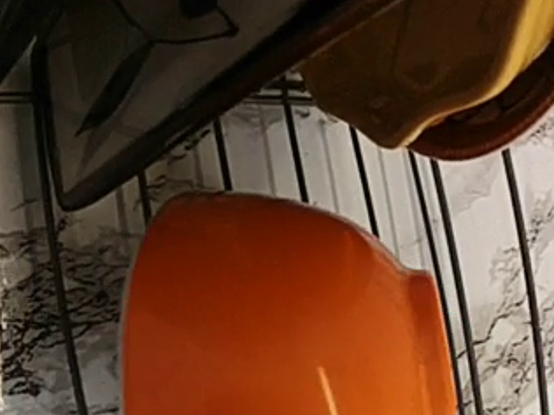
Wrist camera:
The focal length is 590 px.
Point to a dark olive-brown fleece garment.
I'd need a view that shows the dark olive-brown fleece garment, and this one doesn't.
Taking depth into account, what's the distance between the point at x=181, y=288 and the point at x=146, y=123? Tell me briefly.
It comes to 32 mm.
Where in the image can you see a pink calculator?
There isn't a pink calculator in this view.
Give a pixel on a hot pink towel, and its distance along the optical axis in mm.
There isn't a hot pink towel in this view.
